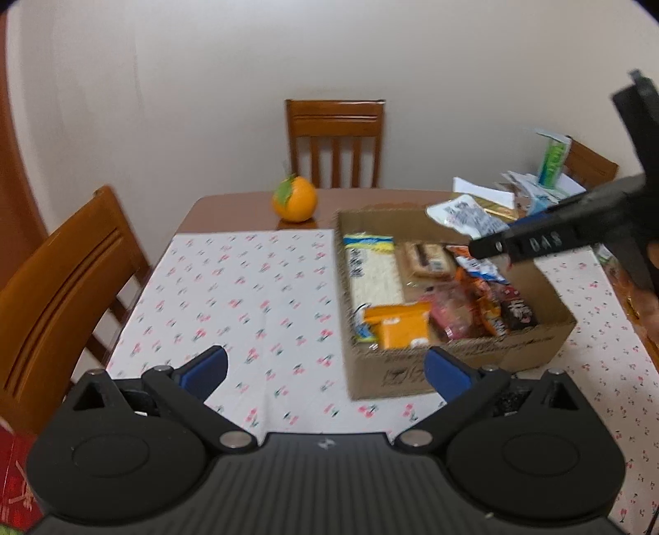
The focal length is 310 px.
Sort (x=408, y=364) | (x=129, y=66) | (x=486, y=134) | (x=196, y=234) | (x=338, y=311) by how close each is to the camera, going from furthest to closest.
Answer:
(x=486, y=134), (x=129, y=66), (x=196, y=234), (x=338, y=311), (x=408, y=364)

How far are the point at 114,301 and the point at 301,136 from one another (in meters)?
0.930

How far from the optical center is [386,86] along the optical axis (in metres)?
1.042

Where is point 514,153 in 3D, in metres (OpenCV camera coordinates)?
(0.919, -0.601, 1.202)

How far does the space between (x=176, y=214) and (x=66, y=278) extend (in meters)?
1.147

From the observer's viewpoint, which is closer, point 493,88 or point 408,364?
point 408,364

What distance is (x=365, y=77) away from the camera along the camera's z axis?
1.020m

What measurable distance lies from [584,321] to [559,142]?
100.2 centimetres

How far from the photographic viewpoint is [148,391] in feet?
0.257

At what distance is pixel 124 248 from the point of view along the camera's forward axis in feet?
1.413

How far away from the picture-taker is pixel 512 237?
16.2cm

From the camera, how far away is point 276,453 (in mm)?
55

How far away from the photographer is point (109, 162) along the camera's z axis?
1146mm

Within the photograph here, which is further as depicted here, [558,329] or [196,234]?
[196,234]

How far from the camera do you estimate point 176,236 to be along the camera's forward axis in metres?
0.506

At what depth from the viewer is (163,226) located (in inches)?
55.09

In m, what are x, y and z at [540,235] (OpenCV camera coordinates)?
(0.126, -0.024, 0.147)

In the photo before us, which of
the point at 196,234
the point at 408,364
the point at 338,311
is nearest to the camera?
the point at 408,364

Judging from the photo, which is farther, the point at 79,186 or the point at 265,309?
the point at 79,186

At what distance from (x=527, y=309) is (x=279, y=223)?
420 mm

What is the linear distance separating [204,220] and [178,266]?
145 mm

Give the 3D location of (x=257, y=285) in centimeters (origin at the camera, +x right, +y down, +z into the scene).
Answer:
(-9.2, 1.2, 40.7)

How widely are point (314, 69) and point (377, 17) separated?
1.119 ft
